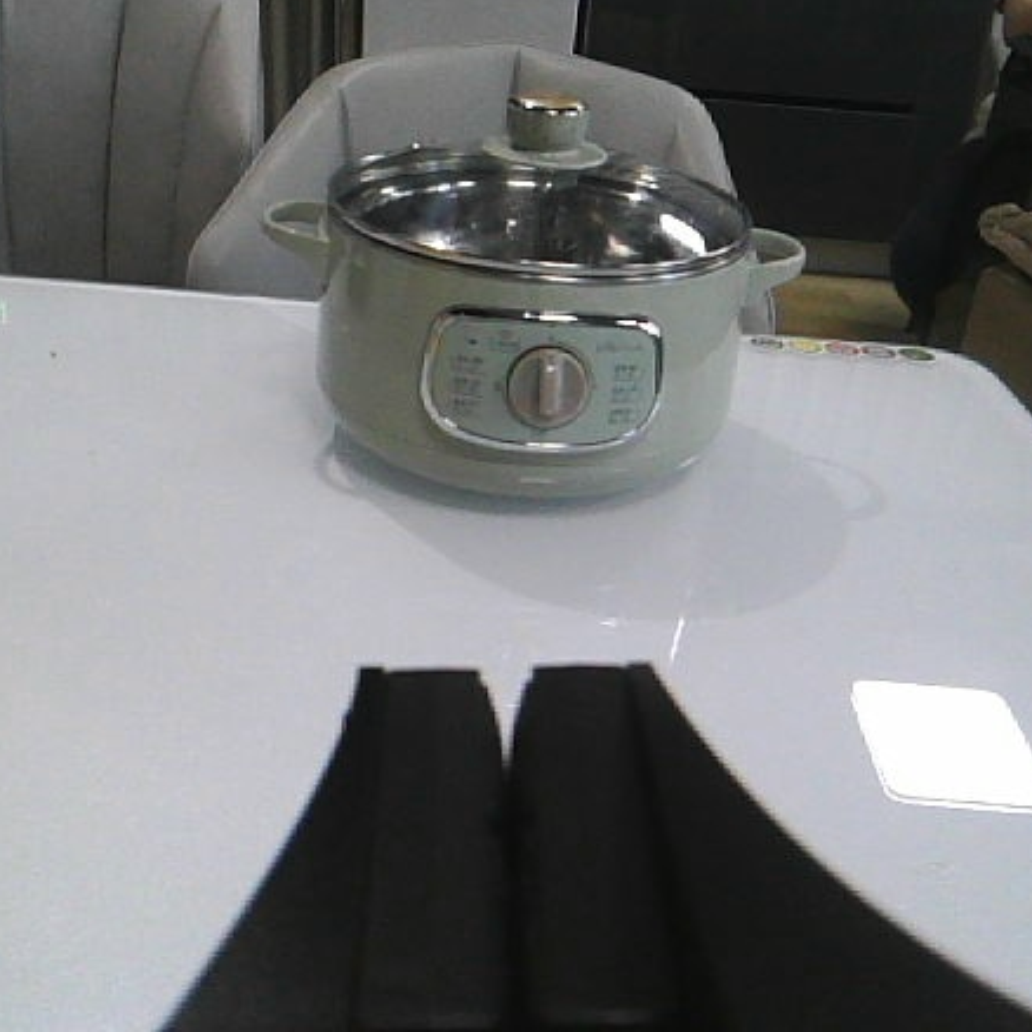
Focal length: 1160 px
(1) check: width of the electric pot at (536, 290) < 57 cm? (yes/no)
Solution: Yes.
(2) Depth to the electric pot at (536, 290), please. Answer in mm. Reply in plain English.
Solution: From the lens, the electric pot at (536, 290) is about 558 mm away.
